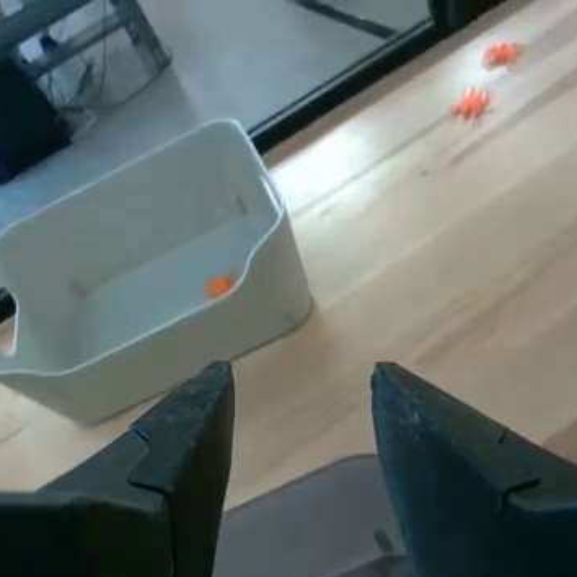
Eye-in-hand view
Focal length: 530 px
Operator: to reach the orange spider at (x=504, y=54) do the jaws go right?
Robot: Yes
Operator: How far is it, along the gripper's heading, from the fingertips to the orange spider at (x=504, y=54)? Roughly is fine.
Robot: Roughly 37 cm
Operator: What vertical jog, in the gripper's own frame, puts the fingertips in line with the orange spider at (x=504, y=54)? Roughly is fine.
Robot: Up by 10 cm
